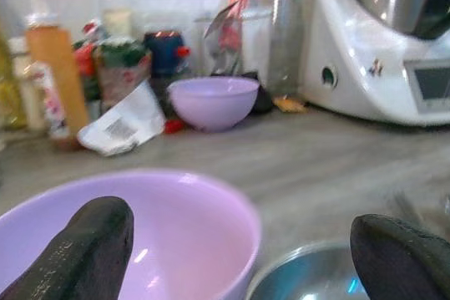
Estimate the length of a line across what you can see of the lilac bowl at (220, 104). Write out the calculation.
True size ≈ 12.3 cm
Edge pixels: (173, 104), (254, 104)
Apparent size = 254 - 173 = 81 px
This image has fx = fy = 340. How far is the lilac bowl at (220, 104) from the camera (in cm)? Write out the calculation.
Depth = focal length · true size / apparent size = 340 · 12.3 / 81 = 51.6 cm
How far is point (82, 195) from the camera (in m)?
0.222
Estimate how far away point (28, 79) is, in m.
0.482
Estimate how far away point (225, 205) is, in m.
0.203
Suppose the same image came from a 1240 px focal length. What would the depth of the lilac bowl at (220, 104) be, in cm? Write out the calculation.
Depth = focal length · true size / apparent size = 1240 · 12.3 / 81 = 188.3 cm
